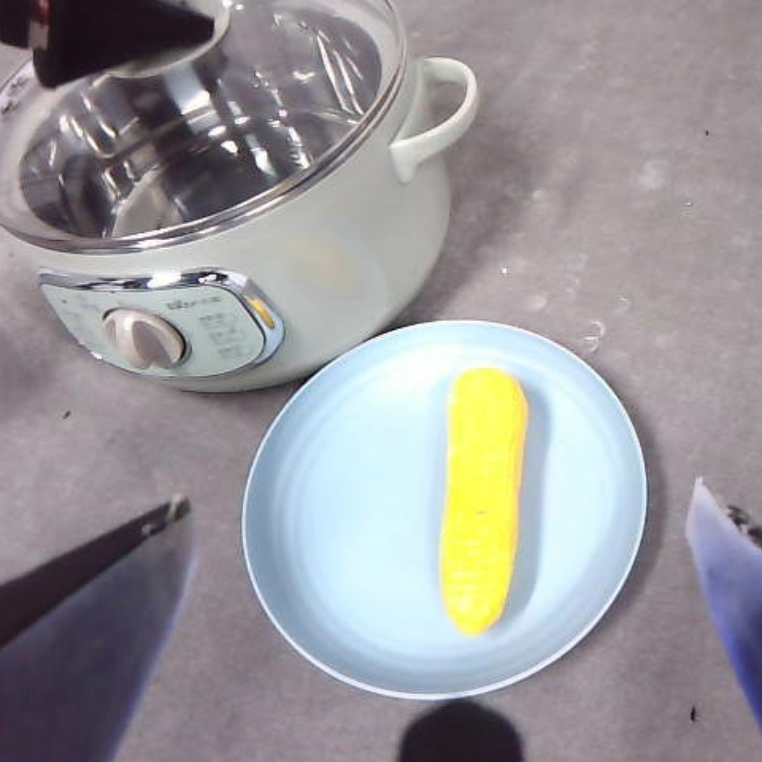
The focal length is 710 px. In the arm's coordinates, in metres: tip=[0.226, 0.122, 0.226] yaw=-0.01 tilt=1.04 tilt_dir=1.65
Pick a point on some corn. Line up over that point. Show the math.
Corn: at (484, 497)
Spot straight below the gripper: (515, 750)
Error right in the image ≈ -0.007 m
Error up in the image ≈ 0.097 m
Image right, in the arm's axes = (cos(yaw), sin(yaw)) = (cos(-0.01), sin(-0.01)) = (1.000, -0.010)
Image up, in the arm's axes = (-sin(yaw), cos(yaw)) = (0.010, 1.000)
Move = error right * image right + error up * image up = -0.007 * (1.000, -0.010) + 0.097 * (0.010, 1.000) = (-0.006, 0.097) m
New position = tip + move = (0.226, 0.122) + (-0.006, 0.097) = (0.220, 0.219) m
Distance to move = sqrt((-0.006)^2 + 0.097^2) = 0.097 m
Lined up before moving (within 0.02 m)? 0.097 >= 0.02, so no
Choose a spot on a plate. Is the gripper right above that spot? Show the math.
Plate: at (326, 524)
Spot straight below the gripper: (515, 750)
Error right in the image ≈ -0.092 m
Error up in the image ≈ 0.106 m
Image right, in the arm's axes = (cos(yaw), sin(yaw)) = (cos(-0.01), sin(-0.01)) = (1.000, -0.010)
Image up, in the arm's axes = (-sin(yaw), cos(yaw)) = (0.010, 1.000)
Move = error right * image right + error up * image up = -0.092 * (1.000, -0.010) + 0.106 * (0.010, 1.000) = (-0.091, 0.107) m
New position = tip + move = (0.226, 0.122) + (-0.091, 0.107) = (0.135, 0.229) m
Distance to move = sqrt((-0.091)^2 + 0.107^2) = 0.140 m
Lined up (within 0.02 m)? 0.140 >= 0.02, so no
